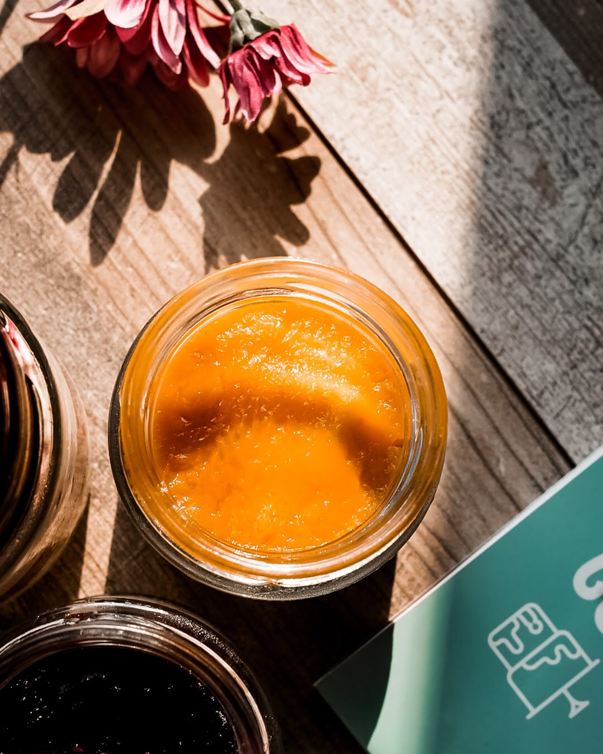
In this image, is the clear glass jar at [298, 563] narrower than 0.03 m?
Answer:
No
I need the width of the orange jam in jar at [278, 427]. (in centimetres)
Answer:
roughly 7.3 cm
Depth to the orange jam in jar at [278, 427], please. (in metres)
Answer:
I'd say 0.243 m.
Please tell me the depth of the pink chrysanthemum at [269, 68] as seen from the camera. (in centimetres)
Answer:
25.7 cm, roughly.
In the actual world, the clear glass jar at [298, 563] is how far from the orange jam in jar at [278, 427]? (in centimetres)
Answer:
I'd say 2.9 cm.
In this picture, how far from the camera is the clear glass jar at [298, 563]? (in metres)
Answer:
I'd estimate 0.240 m.
